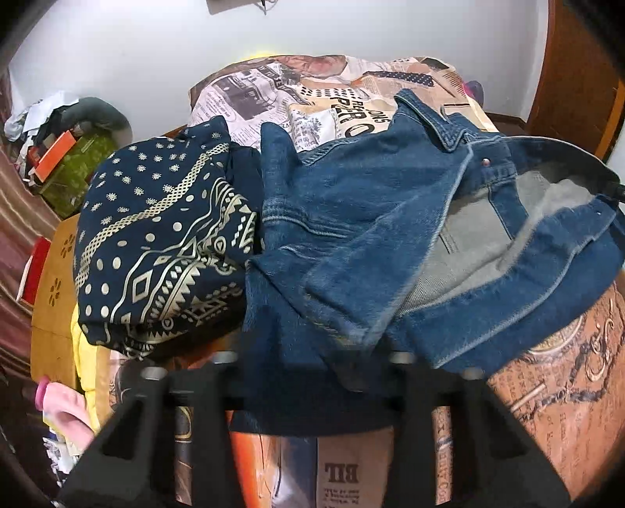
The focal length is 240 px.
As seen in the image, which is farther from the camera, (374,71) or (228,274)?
(374,71)

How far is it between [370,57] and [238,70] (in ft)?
3.32

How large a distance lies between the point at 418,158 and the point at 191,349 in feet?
1.02

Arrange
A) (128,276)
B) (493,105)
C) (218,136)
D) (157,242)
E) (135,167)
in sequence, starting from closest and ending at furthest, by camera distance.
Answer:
(128,276) → (157,242) → (135,167) → (218,136) → (493,105)

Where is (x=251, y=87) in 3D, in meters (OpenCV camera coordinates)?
(-0.124, -0.333, 0.392)

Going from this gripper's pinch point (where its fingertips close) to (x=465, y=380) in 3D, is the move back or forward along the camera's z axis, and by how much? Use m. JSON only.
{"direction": "back", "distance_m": 0.068}

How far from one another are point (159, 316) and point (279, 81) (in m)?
0.49

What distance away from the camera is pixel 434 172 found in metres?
0.20

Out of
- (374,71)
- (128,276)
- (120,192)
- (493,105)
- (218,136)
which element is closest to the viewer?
(128,276)

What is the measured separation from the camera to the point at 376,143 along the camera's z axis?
230 millimetres

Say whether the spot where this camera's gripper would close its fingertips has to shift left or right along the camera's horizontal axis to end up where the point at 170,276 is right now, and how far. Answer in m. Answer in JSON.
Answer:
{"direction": "left", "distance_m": 0.088}

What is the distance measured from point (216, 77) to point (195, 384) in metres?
0.58

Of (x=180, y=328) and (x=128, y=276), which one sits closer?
(x=128, y=276)

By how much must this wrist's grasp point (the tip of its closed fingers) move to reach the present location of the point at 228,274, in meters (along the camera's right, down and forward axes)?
(-0.052, -0.021, 0.012)

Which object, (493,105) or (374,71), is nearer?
(374,71)

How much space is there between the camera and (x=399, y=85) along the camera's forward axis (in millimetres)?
442

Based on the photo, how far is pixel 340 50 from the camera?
940 millimetres

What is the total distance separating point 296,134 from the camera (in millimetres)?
339

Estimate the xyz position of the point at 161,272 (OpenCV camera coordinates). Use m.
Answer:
(-0.096, 0.013, 0.130)

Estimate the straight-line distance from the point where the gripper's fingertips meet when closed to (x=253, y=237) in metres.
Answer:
0.06

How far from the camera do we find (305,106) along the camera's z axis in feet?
1.19

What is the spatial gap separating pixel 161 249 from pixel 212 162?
0.334 ft

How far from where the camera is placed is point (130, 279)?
12.5cm

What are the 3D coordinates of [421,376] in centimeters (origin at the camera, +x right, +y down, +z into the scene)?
(3.7, 4.2, 6.8)

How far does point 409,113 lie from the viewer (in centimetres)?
23.1

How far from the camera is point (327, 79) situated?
454 mm

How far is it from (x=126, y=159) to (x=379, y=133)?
0.28 meters
